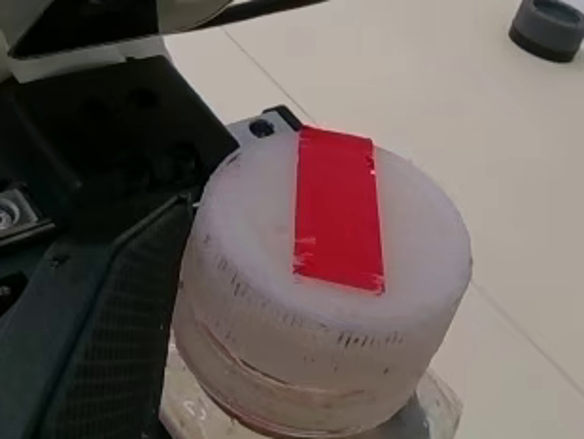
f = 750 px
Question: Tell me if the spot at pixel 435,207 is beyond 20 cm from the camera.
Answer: nope

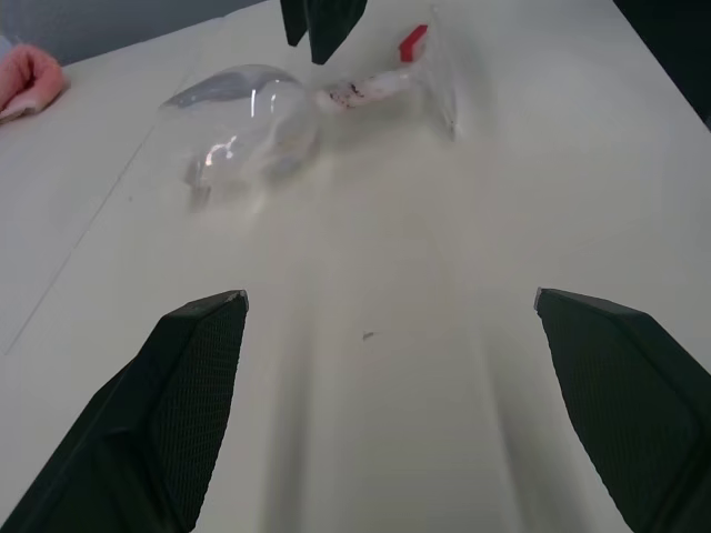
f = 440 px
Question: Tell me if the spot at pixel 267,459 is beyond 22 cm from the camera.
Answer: nope

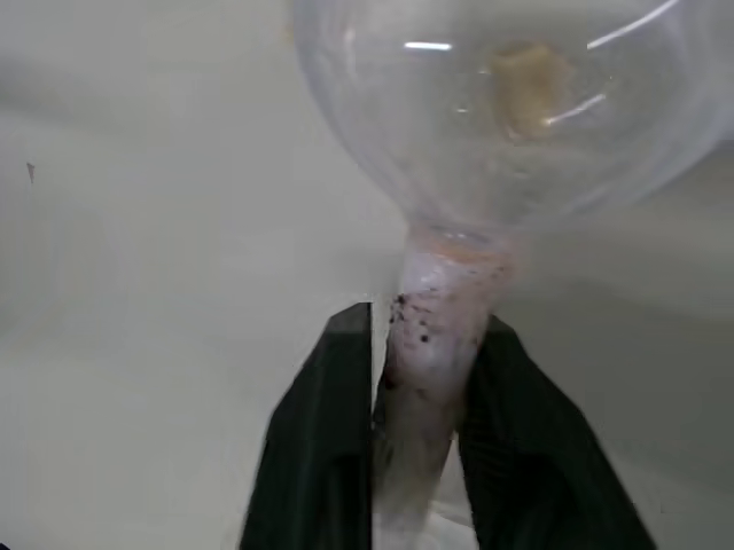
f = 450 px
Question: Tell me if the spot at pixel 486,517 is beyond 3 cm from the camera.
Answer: yep

